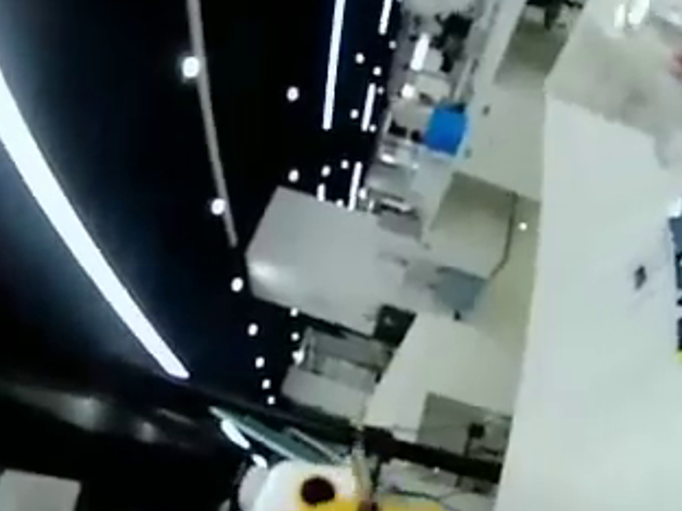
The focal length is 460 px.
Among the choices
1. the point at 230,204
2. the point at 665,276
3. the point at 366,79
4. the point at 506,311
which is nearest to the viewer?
the point at 665,276

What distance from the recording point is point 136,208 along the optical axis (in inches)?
129.11

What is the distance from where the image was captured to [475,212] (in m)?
3.725

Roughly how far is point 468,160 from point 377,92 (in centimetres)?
309.0

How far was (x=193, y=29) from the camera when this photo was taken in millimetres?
2637

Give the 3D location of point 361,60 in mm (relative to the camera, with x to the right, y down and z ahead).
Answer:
(237, -2547, 5566)

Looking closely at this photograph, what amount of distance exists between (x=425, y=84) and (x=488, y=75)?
2.740 meters

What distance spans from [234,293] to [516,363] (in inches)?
149.89

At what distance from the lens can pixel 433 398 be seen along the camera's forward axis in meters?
1.978

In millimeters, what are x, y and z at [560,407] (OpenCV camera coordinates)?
(250, 170, 459)

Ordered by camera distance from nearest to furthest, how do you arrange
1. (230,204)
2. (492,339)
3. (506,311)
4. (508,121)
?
(492,339) → (508,121) → (506,311) → (230,204)

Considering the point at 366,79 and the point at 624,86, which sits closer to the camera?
the point at 624,86

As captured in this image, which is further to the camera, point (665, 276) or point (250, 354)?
point (250, 354)

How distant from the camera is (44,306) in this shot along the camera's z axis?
2556mm

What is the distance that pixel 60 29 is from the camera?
1.960 metres

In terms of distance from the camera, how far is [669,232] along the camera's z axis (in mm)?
340

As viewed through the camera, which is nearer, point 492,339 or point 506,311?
point 492,339

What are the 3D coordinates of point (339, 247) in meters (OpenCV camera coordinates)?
(-0.012, -0.080, 4.740)

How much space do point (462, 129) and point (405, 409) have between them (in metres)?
1.911

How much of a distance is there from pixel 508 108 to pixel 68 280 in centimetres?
300.1

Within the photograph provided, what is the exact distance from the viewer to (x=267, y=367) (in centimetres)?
554.0

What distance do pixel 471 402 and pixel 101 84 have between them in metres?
2.792

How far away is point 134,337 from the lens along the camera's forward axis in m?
3.248
